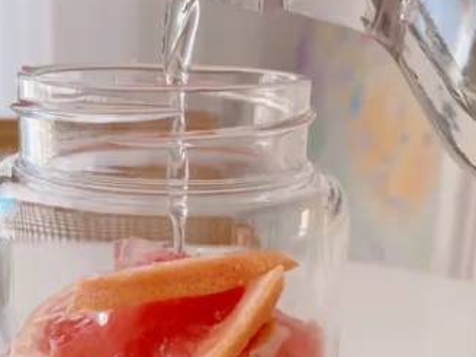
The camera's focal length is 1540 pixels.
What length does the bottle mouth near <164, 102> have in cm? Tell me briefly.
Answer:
close to 7.2 cm
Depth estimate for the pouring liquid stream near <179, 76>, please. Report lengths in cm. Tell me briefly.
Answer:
41.9 cm from the camera.
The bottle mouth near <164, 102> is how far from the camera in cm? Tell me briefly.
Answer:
Depth: 38.2 cm.
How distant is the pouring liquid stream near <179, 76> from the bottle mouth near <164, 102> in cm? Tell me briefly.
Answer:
About 3.9 cm, straight-line.
